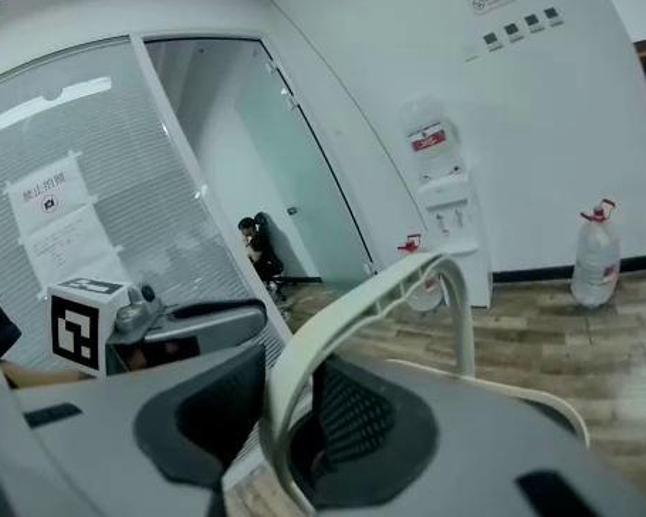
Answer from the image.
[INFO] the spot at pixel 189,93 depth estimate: 2098 millimeters
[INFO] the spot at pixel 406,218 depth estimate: 1525 millimeters
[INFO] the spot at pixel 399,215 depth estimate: 1544 millimeters
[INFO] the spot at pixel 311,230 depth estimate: 1955 millimeters
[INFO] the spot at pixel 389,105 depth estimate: 1155 millimeters
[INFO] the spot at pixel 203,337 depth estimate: 143 millimeters
